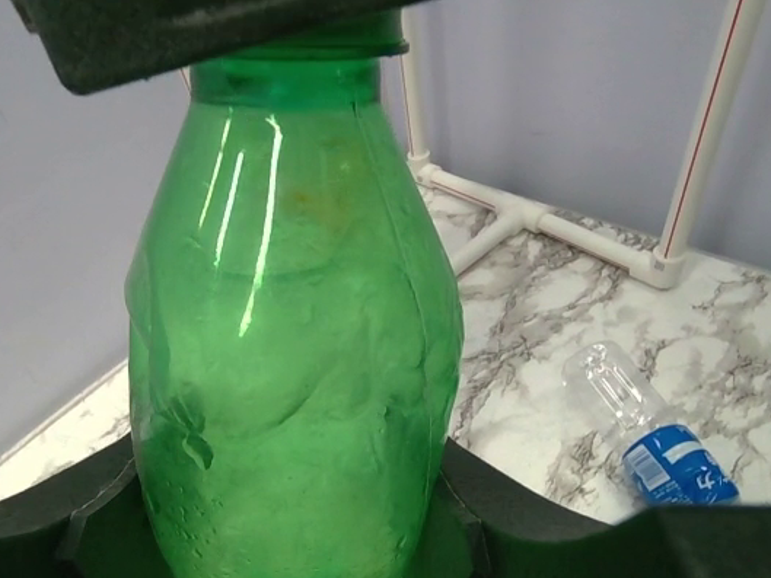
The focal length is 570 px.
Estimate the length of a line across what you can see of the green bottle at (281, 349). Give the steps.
Actual size ~ 5.0 cm
Opposite edges: (132, 354), (461, 343)
Size in pixels = sqrt((461 - 132)**2 + (354 - 343)**2) = 329 px
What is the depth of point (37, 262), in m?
0.624
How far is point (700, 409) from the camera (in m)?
0.546
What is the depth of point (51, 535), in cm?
6.4
